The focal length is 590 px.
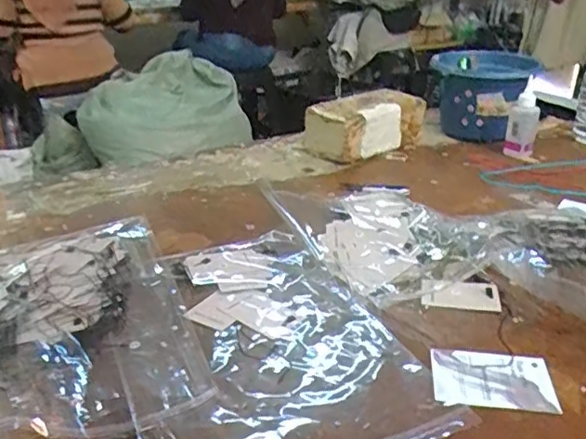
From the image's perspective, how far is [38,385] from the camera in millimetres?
499

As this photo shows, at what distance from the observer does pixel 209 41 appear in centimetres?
243.3

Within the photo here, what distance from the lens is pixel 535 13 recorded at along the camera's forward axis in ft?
6.907

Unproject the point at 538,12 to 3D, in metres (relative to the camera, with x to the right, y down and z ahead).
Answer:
(0.857, -0.724, 2.090)

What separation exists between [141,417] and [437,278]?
0.344m

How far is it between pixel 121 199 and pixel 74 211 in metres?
0.066

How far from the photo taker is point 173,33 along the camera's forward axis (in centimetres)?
227.1

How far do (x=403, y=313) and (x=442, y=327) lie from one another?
41 mm

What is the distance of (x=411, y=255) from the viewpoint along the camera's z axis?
67.5cm

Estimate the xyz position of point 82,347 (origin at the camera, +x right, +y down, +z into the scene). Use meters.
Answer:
(-0.191, 0.116, 0.536)

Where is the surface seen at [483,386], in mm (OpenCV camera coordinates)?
(164, 144, 514)

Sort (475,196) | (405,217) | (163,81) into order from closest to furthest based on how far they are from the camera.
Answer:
(405,217), (475,196), (163,81)

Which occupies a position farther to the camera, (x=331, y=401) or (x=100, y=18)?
(x=100, y=18)

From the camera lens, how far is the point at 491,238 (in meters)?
0.702

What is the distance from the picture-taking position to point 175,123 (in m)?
2.075

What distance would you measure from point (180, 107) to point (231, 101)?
0.208 metres

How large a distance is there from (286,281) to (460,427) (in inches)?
9.72

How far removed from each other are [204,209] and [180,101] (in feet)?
4.270

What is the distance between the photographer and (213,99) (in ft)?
7.001

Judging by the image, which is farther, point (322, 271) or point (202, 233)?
point (202, 233)

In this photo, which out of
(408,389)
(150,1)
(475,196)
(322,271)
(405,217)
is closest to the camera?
(408,389)

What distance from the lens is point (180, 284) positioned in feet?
2.136

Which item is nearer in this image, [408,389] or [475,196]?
[408,389]
